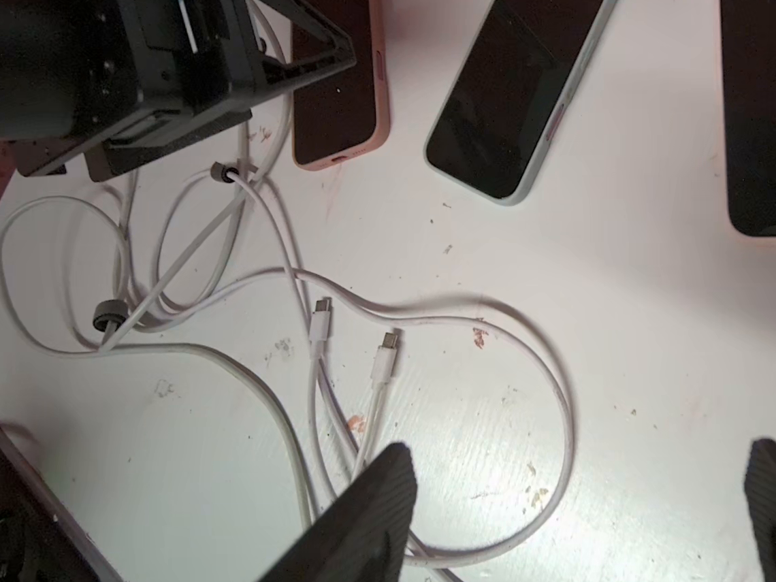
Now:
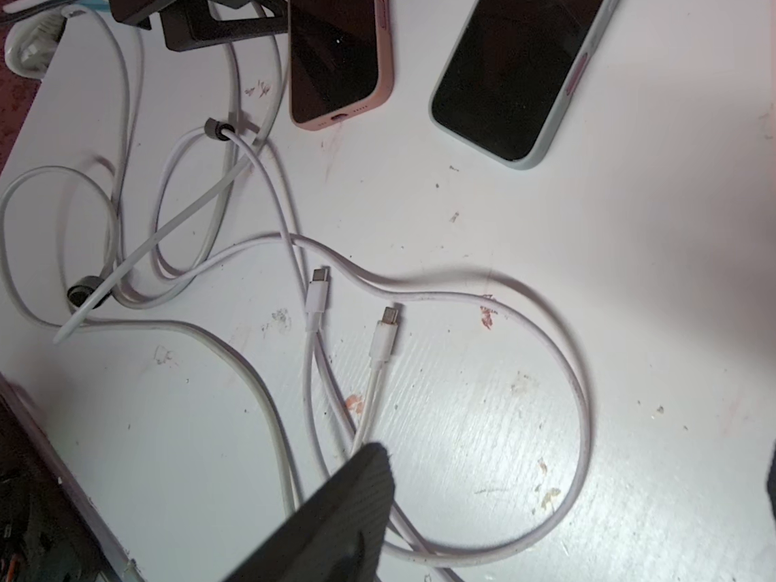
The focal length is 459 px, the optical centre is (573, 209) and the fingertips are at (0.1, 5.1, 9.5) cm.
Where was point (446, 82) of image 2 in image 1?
[439, 129]
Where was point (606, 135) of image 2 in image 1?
[582, 174]
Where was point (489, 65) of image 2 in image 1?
[477, 113]
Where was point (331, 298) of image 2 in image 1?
[333, 327]
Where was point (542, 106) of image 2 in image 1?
[525, 150]
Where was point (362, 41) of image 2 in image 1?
[361, 90]
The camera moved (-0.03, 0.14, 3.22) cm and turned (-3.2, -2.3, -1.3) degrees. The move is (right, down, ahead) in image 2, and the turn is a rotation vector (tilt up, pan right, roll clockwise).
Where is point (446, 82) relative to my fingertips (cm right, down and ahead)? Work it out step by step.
Same point in image 1: (439, 129)
Lens distortion: small, but non-square pixels can throw off triangulation
Depth by eye: about 25.1 cm
Right of the camera: about -6.9 cm
Down from the camera: about -6.5 cm
Offset = (right, down, depth) - fingertips = (-6.9, -6.5, 25.1) - (0.1, 5.1, 9.5) = (-7.0, -11.6, 15.6) cm
If I closed now, would that point be between the fingertips? no
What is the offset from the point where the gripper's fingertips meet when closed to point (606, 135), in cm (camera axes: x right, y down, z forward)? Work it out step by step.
Same point in image 1: (582, 174)
Lens distortion: small, but non-square pixels can throw off triangulation
Depth by eye: about 22.1 cm
Right of the camera: about 1.6 cm
Down from the camera: about -3.3 cm
Offset = (right, down, depth) - fingertips = (1.6, -3.3, 22.1) - (0.1, 5.1, 9.5) = (1.5, -8.4, 12.6) cm
If I closed now, would that point be between the fingertips? no
